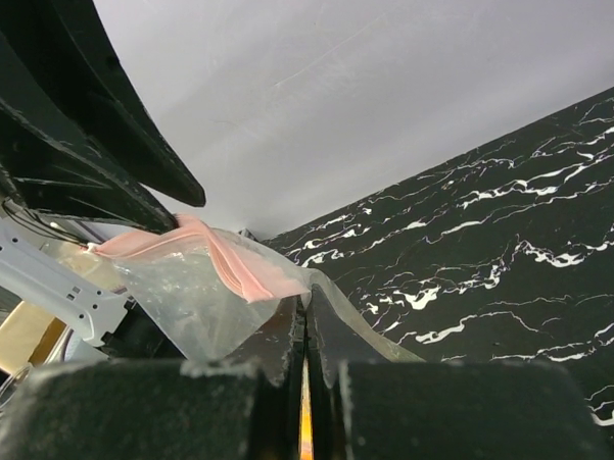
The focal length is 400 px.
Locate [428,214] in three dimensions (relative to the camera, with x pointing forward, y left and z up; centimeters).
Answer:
(55.0, -16.7, 2.1)

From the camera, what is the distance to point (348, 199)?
68.6 centimetres

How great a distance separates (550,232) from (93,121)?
435mm

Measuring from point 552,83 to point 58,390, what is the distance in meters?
0.70

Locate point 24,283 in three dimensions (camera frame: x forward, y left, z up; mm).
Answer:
(456, 325, -61)

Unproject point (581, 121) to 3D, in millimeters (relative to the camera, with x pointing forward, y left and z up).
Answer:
(506, -352, 139)

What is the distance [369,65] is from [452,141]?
17.7 centimetres

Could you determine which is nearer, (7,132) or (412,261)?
(7,132)

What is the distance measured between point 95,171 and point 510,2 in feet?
1.84

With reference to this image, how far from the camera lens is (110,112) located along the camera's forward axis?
0.20 m

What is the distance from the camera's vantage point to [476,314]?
1.340ft

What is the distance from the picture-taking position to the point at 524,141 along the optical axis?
0.54 m

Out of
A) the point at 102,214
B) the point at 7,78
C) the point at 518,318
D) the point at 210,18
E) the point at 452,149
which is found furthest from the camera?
the point at 452,149

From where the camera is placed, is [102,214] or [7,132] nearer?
[7,132]

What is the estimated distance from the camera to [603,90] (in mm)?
525

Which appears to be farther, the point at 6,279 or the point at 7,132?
the point at 6,279

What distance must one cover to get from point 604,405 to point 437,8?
605 millimetres

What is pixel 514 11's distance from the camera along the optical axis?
52.4 centimetres

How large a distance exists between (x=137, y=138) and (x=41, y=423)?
0.19 meters

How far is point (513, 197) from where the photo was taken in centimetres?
48.6

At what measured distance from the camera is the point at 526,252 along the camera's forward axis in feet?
1.39

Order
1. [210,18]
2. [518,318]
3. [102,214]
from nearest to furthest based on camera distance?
[102,214] < [518,318] < [210,18]

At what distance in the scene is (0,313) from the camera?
83.42 inches
